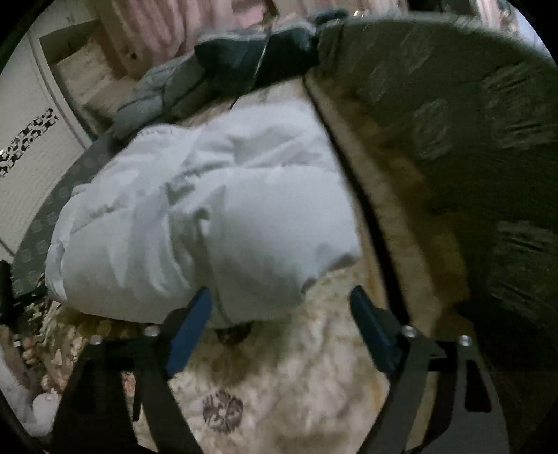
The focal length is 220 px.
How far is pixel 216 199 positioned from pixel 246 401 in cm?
17.2

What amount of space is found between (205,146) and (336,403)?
23.9cm

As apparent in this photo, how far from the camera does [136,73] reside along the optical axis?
1368mm

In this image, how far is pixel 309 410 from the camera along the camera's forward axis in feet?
0.41

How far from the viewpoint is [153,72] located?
38.21 inches

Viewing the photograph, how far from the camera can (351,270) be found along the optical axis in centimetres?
19.3

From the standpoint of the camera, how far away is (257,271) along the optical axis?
120mm

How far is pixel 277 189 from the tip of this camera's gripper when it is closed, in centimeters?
6.2

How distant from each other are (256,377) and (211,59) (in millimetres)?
1119

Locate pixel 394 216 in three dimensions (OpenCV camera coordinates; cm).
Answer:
(12.2, -1.4, 20.4)

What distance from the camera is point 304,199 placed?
12.9cm

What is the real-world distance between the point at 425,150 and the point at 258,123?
195 mm

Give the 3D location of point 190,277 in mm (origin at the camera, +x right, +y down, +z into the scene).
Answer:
(-66, 35, 147)

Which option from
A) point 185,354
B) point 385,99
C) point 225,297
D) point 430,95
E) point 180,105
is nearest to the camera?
point 185,354

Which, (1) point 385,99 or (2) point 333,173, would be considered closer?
(2) point 333,173

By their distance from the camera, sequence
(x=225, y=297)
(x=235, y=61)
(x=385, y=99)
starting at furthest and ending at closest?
(x=235, y=61)
(x=385, y=99)
(x=225, y=297)

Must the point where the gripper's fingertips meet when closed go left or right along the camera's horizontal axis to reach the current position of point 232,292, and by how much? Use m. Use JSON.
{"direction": "left", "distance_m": 0.032}

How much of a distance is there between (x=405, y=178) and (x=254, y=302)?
220mm

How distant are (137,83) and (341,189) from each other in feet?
5.51

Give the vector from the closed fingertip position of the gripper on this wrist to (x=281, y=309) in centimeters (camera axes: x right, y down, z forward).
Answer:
(0.0, 1.5, 0.2)

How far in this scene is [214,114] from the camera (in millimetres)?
730

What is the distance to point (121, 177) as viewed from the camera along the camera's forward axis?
0.649 feet

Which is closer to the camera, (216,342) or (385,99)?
(216,342)

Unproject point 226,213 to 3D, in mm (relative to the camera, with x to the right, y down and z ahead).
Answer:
(-33, -10, 130)

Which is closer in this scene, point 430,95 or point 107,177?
point 430,95

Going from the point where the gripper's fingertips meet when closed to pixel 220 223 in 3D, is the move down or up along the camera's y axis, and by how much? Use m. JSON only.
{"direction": "up", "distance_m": 0.040}

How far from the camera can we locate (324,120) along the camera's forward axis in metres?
0.40
